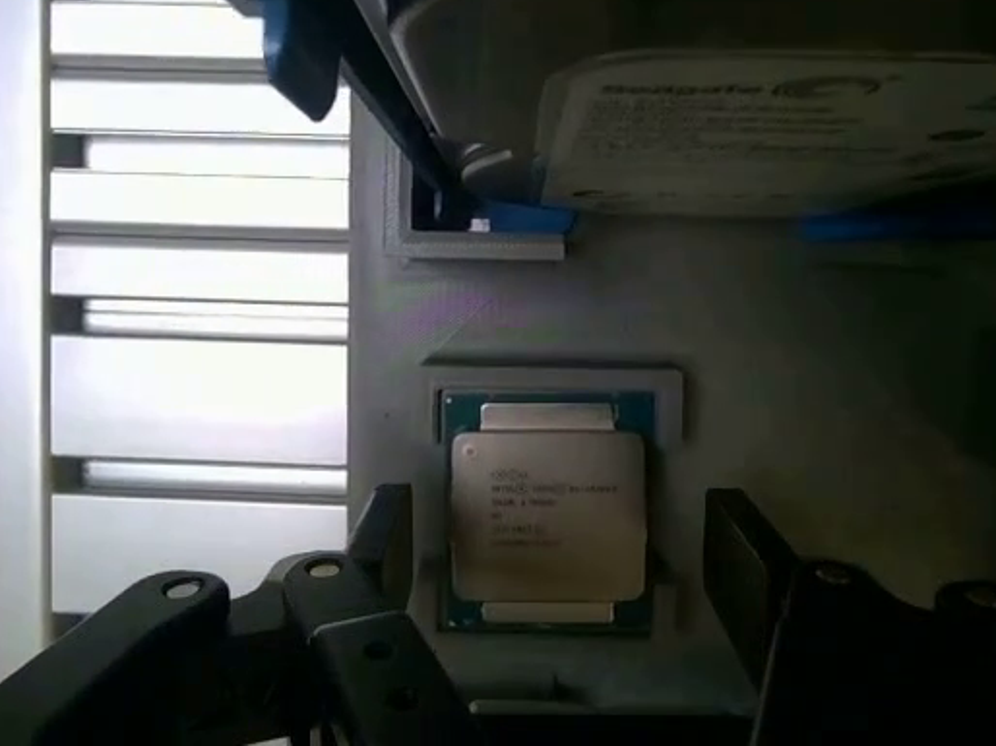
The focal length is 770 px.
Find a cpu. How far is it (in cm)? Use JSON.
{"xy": [547, 518], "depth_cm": 16.4}
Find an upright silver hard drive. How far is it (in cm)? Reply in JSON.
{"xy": [824, 126], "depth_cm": 7.3}
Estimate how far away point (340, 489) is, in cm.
18.6
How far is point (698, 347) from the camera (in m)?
0.17
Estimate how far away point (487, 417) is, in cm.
16.6
